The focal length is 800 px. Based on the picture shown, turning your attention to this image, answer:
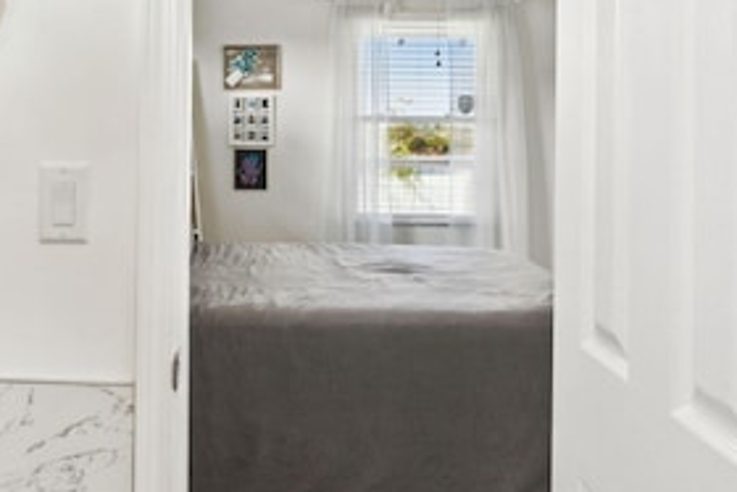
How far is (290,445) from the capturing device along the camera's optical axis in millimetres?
2642

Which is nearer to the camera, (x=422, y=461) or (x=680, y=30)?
(x=680, y=30)

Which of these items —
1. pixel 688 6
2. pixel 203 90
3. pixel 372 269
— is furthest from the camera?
pixel 203 90

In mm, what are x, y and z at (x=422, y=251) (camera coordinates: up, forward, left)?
(-14, 4496, -274)

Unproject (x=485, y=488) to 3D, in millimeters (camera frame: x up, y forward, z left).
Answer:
(-747, 2702, -349)

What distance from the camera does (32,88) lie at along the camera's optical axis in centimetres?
122

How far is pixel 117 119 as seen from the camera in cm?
124

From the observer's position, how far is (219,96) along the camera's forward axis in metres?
5.28

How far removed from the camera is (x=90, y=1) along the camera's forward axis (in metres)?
1.21

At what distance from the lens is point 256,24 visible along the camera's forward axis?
5.29 meters

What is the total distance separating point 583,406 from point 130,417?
685 mm

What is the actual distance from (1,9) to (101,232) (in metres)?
0.40

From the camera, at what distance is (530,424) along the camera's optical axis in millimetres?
2714

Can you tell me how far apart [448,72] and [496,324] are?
3050mm

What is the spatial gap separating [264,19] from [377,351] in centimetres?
330

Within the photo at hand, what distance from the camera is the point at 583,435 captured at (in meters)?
1.23

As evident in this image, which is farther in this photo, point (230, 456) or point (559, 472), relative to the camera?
point (230, 456)

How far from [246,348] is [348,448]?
1.48 feet

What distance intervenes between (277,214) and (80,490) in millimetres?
4175

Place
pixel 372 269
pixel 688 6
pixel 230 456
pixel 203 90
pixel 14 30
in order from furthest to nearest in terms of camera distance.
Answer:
pixel 203 90
pixel 372 269
pixel 230 456
pixel 14 30
pixel 688 6

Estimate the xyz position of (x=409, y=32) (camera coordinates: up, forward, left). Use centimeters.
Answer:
(144, 536, -26)

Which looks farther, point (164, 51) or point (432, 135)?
point (432, 135)

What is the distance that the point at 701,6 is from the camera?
2.74 feet
